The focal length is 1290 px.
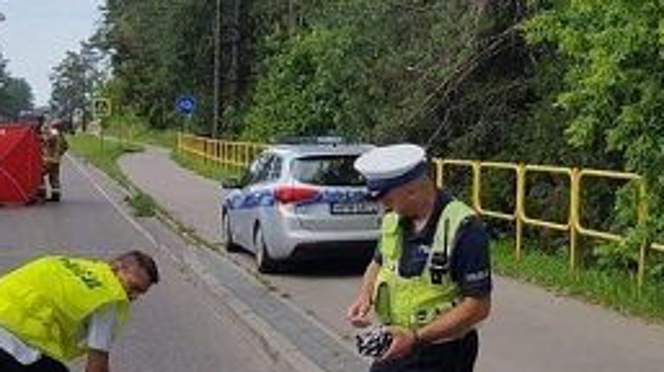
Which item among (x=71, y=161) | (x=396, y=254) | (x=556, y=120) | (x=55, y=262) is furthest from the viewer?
(x=71, y=161)

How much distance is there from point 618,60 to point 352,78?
15.0 meters

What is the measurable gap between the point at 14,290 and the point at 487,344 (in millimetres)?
4785

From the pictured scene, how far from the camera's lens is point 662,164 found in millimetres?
10828

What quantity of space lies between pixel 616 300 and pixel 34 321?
23.0 ft

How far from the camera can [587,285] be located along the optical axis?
12.2m

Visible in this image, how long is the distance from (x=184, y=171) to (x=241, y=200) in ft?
98.2

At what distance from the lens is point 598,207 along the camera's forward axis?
1554 cm

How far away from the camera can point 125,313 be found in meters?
5.66

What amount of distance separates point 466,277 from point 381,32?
18959mm

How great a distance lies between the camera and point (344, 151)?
1525 cm

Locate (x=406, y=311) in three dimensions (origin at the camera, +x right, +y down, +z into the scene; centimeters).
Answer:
(26, 44, 452)

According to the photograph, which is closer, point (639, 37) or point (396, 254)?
point (396, 254)

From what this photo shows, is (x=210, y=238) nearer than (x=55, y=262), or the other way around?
(x=55, y=262)

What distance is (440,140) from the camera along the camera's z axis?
21.9m

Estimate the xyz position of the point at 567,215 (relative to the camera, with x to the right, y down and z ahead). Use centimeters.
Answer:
(292, 37, 1588)

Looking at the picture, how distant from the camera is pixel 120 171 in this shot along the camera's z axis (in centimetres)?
4213

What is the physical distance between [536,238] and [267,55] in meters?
43.8

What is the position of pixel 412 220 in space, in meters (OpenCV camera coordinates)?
(0.28, 0.12, 4.57)

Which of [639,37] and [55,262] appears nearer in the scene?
[55,262]

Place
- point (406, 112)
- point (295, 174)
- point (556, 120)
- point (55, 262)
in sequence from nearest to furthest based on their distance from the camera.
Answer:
point (55, 262) → point (295, 174) → point (556, 120) → point (406, 112)

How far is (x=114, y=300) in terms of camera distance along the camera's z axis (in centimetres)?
560

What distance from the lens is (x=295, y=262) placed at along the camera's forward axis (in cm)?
1498
